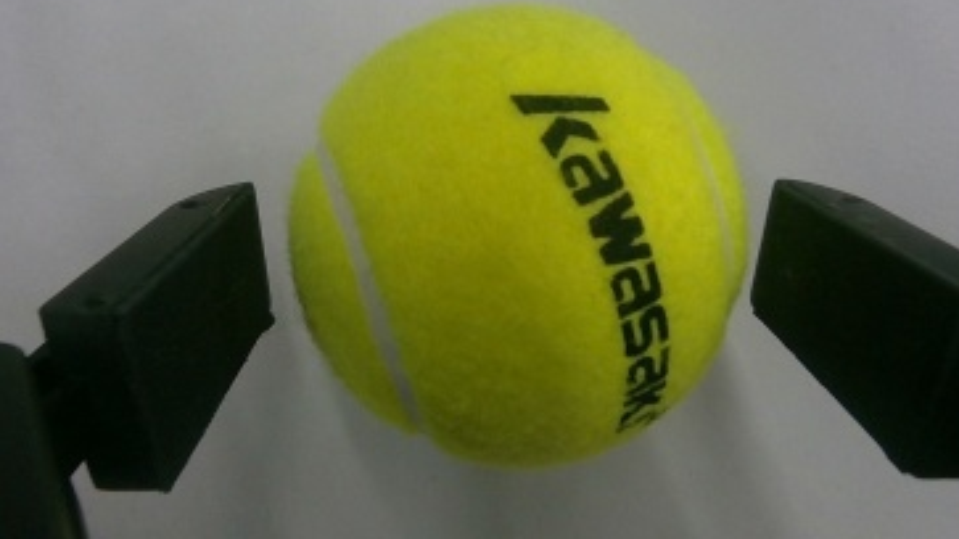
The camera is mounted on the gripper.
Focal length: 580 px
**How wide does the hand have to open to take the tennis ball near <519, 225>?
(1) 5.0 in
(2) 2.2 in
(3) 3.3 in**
2

